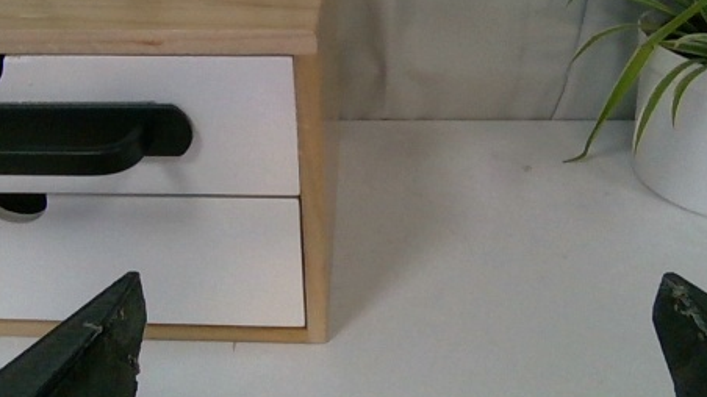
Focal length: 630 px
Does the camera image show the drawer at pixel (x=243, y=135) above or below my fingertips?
above

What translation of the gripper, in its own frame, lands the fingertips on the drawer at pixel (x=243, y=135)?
55 mm left, then 80 mm down, then 197 mm forward

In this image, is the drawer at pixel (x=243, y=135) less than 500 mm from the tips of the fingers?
yes

